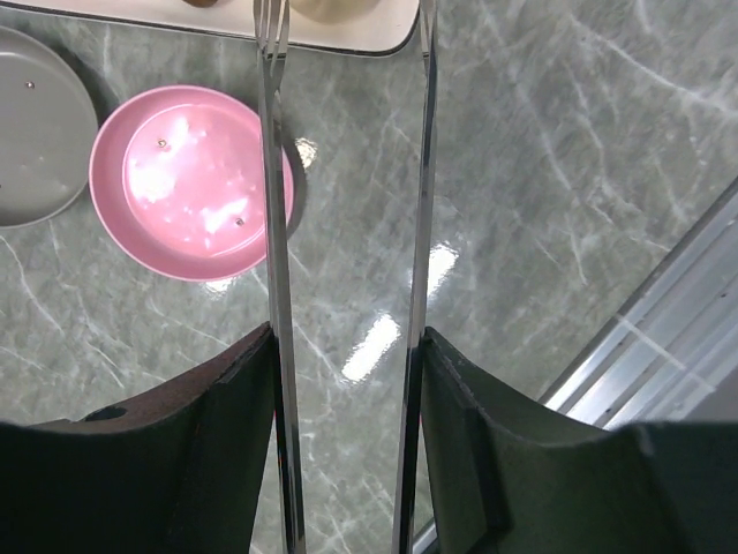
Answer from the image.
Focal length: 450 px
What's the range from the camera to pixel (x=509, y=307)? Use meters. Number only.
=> 0.307
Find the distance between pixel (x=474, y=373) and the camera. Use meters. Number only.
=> 0.101
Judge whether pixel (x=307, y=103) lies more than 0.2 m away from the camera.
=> Yes.
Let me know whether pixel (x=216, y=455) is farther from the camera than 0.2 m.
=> No.
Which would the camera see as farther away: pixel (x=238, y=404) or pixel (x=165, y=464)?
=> pixel (x=238, y=404)
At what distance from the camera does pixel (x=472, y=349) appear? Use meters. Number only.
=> 0.315
